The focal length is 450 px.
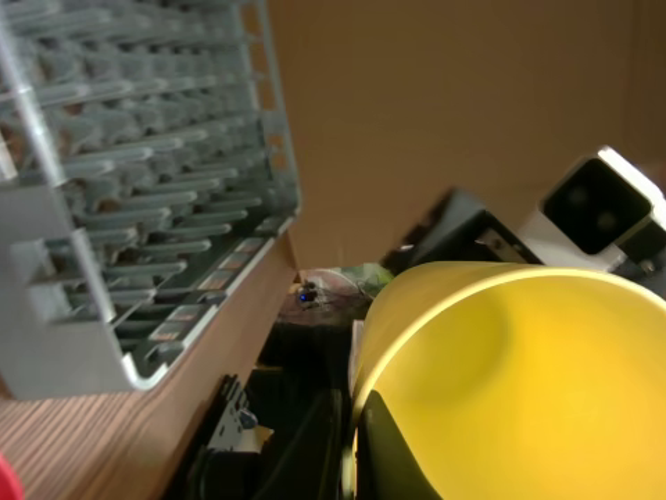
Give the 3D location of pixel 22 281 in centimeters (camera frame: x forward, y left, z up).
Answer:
(30.6, 20.5, -2.1)

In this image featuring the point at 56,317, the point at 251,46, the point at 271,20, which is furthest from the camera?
the point at 271,20

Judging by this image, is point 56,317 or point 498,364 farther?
point 56,317

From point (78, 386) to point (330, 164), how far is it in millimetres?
652

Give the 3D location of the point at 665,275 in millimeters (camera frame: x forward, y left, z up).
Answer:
(284, -219, -17)

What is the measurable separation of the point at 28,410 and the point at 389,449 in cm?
39.5

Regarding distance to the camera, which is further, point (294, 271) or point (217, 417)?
point (294, 271)

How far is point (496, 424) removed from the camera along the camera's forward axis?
0.14m

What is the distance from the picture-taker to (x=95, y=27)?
409 mm

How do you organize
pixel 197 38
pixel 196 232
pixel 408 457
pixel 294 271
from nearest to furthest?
pixel 408 457 < pixel 196 232 < pixel 197 38 < pixel 294 271

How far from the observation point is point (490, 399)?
14.7cm

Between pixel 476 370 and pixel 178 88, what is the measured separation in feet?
1.71

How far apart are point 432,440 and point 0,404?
342 mm

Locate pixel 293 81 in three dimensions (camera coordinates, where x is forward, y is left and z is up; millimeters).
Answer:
(832, 72, 310)

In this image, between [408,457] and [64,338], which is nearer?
[408,457]

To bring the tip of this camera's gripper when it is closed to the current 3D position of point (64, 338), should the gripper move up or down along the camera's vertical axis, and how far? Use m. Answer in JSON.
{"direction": "down", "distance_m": 0.027}

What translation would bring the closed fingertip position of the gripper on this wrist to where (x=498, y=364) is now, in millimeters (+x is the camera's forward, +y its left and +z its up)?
(55, -53, -5)

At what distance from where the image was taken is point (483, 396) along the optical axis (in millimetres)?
149

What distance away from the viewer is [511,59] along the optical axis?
752 millimetres

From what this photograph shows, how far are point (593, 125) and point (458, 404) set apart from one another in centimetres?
80.8

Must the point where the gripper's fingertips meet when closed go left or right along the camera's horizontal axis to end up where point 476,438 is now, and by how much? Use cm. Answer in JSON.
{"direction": "right", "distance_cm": 4.2}

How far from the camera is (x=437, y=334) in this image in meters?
0.15

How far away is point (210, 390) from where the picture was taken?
24.71 inches

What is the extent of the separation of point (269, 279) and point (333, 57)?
1.394ft

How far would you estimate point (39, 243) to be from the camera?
29.7cm

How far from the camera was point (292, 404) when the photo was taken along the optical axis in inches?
42.98

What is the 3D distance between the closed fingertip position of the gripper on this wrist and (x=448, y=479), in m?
0.06
